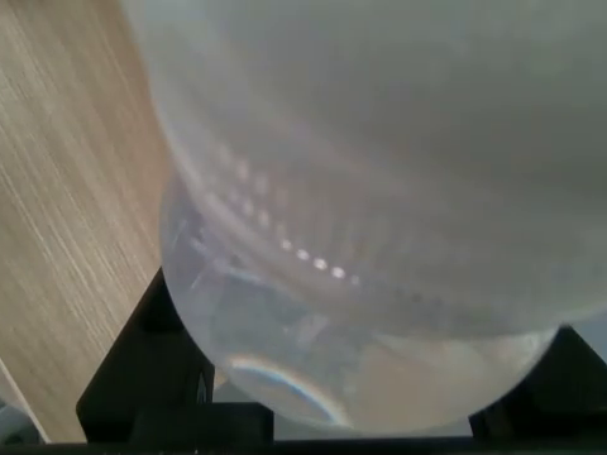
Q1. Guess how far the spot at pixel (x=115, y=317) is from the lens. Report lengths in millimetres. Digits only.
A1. 364

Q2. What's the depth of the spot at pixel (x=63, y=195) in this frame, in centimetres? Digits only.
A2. 35.8

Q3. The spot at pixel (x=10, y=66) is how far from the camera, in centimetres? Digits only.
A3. 35.0

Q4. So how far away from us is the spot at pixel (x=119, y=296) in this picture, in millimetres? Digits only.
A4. 371

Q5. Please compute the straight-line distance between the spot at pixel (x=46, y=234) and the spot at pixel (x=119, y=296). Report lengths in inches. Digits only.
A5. 3.2

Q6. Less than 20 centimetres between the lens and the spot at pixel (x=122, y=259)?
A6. No

